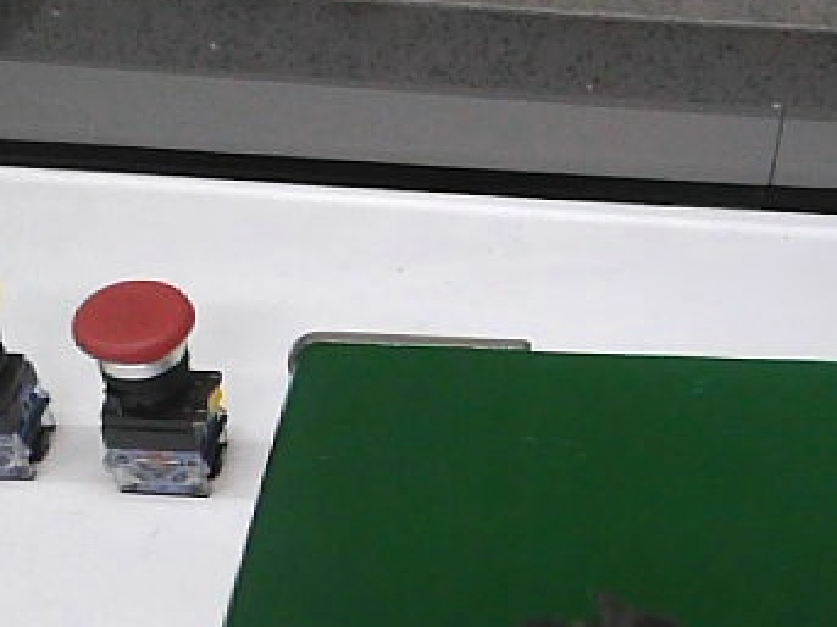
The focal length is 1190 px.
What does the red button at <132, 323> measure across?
38 millimeters
